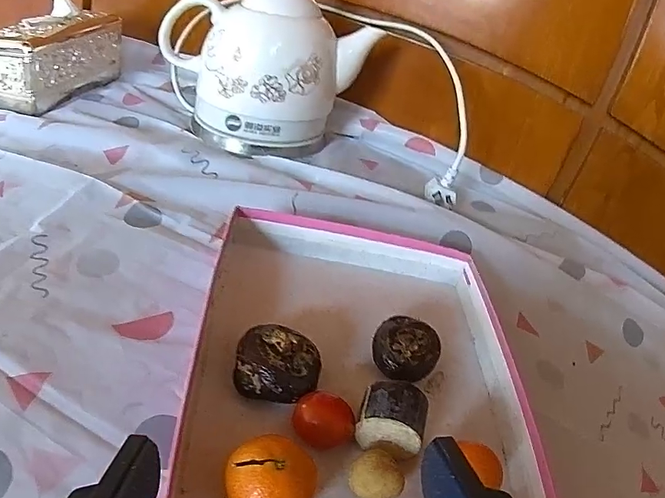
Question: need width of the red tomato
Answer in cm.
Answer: 3

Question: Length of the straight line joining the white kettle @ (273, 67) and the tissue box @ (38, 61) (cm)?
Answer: 28

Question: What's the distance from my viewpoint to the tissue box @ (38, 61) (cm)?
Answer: 43

